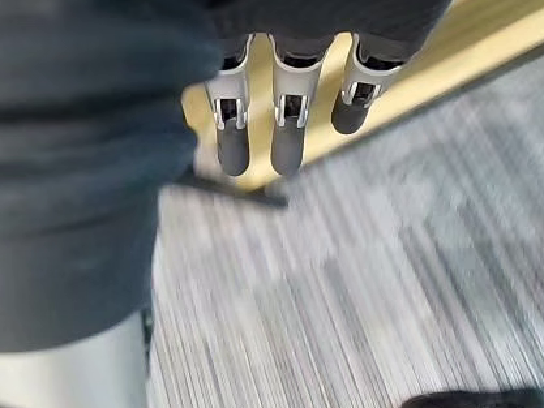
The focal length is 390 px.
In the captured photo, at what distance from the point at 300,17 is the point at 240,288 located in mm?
589

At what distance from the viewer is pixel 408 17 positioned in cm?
7.6

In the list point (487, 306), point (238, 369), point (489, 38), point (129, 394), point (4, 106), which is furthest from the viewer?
point (238, 369)

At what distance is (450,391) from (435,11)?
21.39 inches

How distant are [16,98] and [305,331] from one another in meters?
0.586

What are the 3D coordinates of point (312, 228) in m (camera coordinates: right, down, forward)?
(0.060, 0.037, 0.590)

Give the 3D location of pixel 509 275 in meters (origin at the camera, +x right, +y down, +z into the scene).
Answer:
(0.289, 0.087, 0.487)

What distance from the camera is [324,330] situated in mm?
575

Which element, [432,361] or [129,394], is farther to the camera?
[432,361]

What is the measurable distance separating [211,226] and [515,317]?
44.4 centimetres

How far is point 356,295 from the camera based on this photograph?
1.835 feet

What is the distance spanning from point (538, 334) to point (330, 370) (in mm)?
262

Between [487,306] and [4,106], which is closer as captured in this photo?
[4,106]

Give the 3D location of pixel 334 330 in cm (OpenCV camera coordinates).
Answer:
(8.8, 17.9, 56.9)

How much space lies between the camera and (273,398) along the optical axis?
600mm

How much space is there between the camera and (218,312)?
64.5cm

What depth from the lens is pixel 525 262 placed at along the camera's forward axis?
481mm

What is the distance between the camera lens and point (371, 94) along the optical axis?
0.147m

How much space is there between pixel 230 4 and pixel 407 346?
549mm

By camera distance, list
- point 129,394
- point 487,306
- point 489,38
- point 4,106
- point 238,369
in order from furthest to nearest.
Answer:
point 238,369 → point 487,306 → point 489,38 → point 129,394 → point 4,106

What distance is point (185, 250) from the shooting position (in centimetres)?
68.0

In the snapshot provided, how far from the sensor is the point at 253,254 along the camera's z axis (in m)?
0.627
